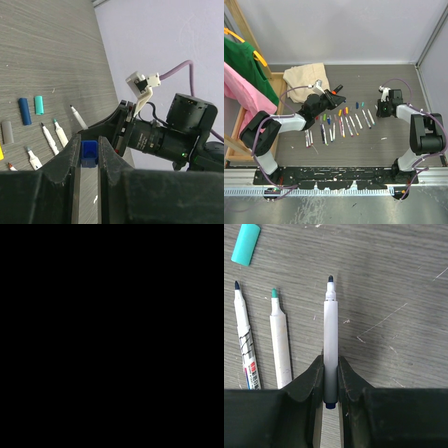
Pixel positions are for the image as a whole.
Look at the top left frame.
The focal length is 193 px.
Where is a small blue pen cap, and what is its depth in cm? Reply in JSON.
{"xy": [89, 153], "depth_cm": 12.6}
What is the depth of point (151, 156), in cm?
69.6
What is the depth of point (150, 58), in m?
0.644
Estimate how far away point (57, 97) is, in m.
0.379
